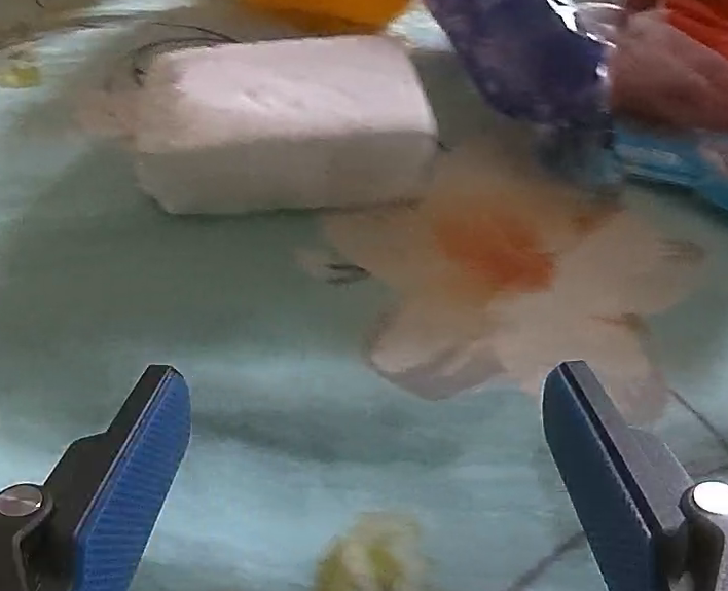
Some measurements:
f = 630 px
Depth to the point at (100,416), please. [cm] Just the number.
14.4

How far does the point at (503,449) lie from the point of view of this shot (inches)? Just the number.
5.7

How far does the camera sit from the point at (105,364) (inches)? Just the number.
6.0

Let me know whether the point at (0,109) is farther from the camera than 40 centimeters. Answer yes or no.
No.

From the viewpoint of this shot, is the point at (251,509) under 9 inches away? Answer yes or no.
Yes.

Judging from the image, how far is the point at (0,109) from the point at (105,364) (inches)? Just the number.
4.9

